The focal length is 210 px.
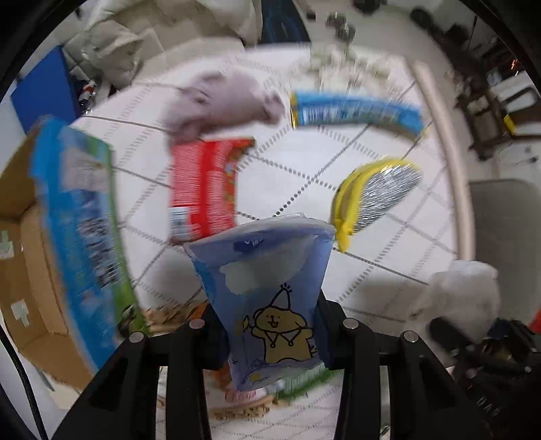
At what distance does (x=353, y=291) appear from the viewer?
0.165m

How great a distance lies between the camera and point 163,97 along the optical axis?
144 mm

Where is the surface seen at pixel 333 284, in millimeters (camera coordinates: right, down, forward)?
(51, 45, 163)

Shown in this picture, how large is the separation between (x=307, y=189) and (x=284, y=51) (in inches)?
5.70

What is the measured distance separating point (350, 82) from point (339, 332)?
20.7cm

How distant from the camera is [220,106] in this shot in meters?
0.149

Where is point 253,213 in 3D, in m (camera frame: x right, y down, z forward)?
(-0.014, -0.012, 0.156)

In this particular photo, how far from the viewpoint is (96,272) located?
0.459 ft

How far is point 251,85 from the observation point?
14.9 cm

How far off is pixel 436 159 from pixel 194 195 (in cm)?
24.4

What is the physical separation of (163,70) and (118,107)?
5.9cm

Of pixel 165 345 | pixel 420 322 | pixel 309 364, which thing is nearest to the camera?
pixel 165 345

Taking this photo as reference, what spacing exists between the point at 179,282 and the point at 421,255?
22.6cm

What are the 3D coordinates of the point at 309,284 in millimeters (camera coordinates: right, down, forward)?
(16, 23, 83)

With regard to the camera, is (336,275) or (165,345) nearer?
(165,345)

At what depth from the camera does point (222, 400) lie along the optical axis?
0.164m

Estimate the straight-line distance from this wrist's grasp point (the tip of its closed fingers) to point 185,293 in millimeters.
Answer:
78

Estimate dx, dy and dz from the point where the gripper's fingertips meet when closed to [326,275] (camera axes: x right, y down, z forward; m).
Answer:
(0.045, 0.002, 0.031)

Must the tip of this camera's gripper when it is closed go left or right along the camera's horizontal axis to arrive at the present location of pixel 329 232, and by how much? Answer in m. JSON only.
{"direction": "right", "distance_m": 0.023}

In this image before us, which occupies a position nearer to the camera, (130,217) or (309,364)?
(309,364)

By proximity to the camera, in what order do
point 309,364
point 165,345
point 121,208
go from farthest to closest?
point 121,208 → point 309,364 → point 165,345

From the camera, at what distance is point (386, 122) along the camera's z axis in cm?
15.8

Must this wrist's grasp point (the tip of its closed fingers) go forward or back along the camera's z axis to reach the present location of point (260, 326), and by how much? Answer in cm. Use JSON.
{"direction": "back", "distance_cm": 4.7}

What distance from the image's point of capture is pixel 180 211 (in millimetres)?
152

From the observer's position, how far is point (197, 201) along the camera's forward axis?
0.499 ft

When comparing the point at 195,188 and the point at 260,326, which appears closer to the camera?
the point at 260,326

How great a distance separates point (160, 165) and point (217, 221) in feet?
0.230
